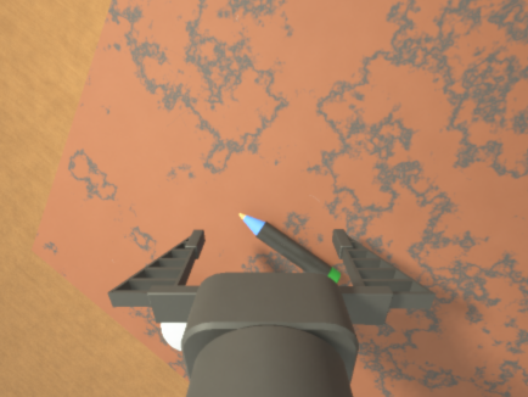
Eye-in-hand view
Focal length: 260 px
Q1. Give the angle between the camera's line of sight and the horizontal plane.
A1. About 69 degrees

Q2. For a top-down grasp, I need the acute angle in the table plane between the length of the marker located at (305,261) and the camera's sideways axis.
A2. About 32 degrees

